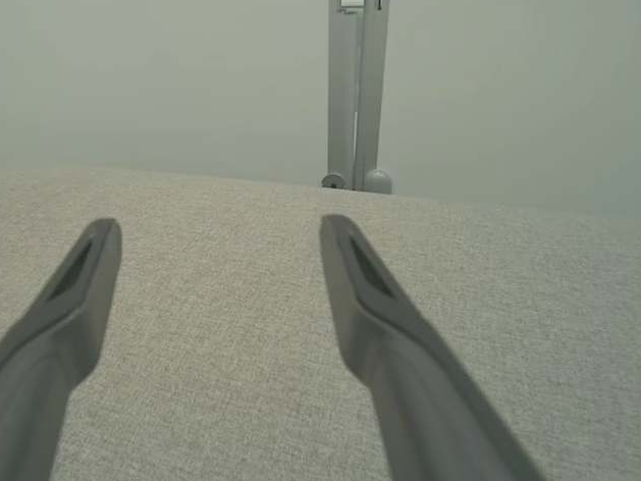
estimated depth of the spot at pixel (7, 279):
31.6 cm.
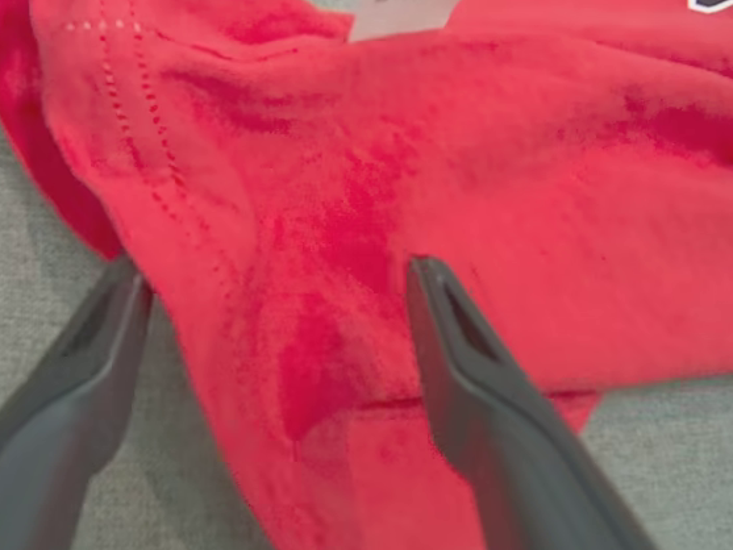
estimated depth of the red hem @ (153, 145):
10.3 cm.
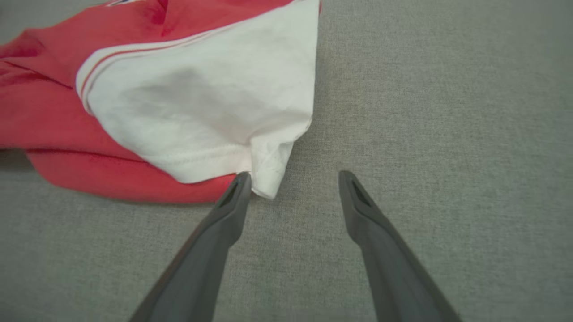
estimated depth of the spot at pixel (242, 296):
11.9 cm.
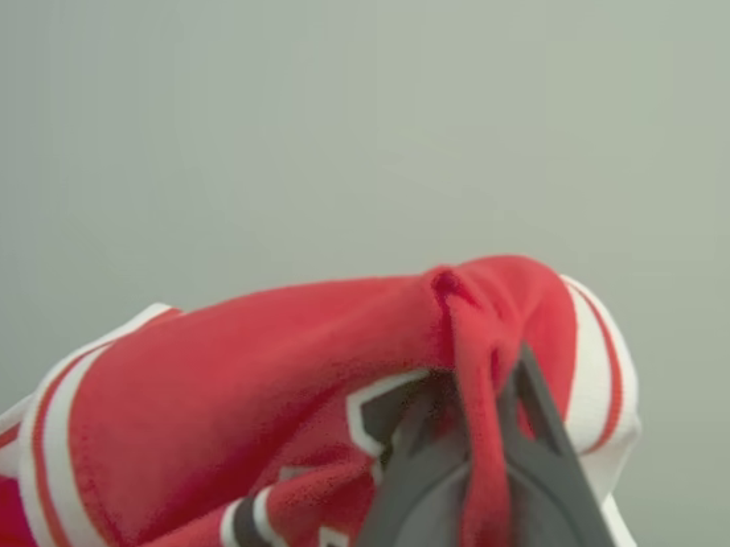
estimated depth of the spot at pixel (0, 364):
81.7 cm.
